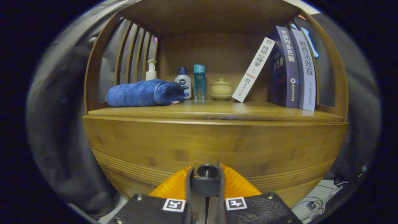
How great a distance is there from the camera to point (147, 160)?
152 millimetres

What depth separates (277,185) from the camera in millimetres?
127

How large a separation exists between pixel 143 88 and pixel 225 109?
0.163 meters

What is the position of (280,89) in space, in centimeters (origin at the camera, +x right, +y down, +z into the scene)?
(21.4, -7.4, 26.5)

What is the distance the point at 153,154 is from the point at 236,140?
0.111 metres

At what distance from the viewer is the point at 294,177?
122 mm

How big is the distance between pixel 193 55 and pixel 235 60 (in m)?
0.179

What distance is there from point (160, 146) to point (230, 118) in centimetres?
9.6

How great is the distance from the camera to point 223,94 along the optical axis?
1.232 ft

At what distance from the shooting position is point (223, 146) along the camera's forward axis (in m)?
0.133

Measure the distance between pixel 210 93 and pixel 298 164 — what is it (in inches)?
16.01

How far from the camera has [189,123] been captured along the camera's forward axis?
0.137 m

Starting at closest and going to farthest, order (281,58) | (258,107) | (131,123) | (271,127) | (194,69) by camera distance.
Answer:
(271,127)
(131,123)
(258,107)
(281,58)
(194,69)

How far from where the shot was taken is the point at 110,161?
6.71 inches

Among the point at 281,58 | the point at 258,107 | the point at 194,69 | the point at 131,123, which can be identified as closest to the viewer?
the point at 131,123

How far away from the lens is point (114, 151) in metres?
0.164

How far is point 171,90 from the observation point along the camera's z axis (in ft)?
0.849

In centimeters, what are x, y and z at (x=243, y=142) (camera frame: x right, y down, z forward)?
(5.2, 4.0, 12.9)

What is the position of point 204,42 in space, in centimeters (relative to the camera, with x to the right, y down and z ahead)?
(1.7, -35.4, 45.3)

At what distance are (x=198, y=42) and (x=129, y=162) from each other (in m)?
0.552

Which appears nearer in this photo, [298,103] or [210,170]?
[210,170]

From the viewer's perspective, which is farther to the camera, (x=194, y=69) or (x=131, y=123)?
(x=194, y=69)

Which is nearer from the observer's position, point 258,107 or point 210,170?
point 210,170
